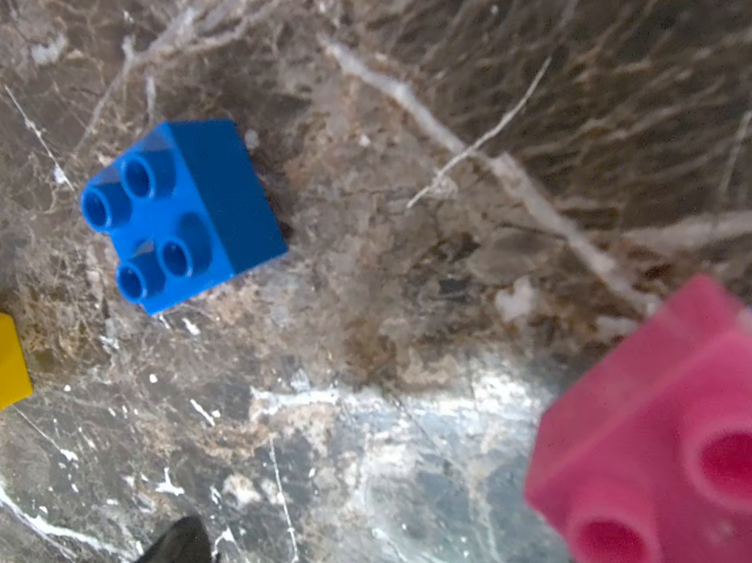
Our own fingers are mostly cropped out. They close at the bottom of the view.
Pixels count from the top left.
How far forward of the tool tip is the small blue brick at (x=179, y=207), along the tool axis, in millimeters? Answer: 27 millimeters.
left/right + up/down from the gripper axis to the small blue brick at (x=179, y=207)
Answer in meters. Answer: 0.044 meters left; 0.059 meters up.
